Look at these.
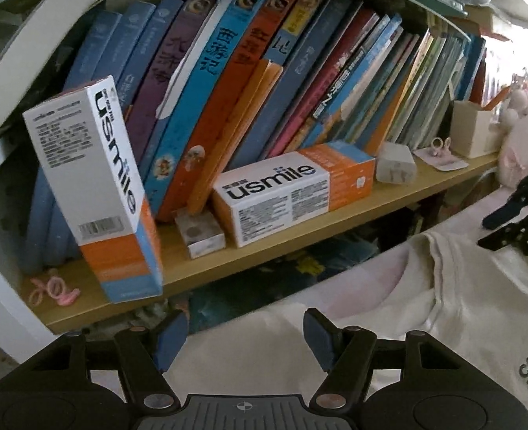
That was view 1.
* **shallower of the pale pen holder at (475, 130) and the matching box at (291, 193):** matching box
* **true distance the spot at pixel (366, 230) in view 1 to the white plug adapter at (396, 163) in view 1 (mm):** 125
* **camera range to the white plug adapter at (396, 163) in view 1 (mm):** 283
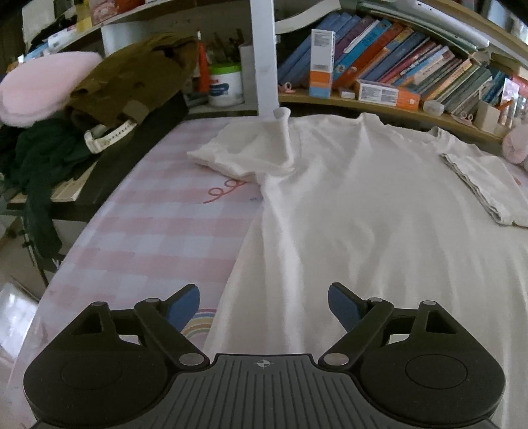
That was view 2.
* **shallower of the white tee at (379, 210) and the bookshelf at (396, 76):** white tee
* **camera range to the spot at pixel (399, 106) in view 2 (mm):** 426
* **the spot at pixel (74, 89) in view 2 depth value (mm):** 274
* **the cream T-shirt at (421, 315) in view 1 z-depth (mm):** 194
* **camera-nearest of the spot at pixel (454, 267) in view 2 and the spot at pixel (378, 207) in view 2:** spot at pixel (454, 267) in view 2
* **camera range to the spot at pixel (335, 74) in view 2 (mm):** 452
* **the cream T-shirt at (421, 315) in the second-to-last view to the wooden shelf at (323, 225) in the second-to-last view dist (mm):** 111
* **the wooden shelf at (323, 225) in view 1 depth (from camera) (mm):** 247
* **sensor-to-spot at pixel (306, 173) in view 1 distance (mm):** 236
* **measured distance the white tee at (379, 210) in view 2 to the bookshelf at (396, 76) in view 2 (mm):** 406
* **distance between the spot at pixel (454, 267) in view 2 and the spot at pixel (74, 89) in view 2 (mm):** 584
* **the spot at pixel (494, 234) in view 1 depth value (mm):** 234
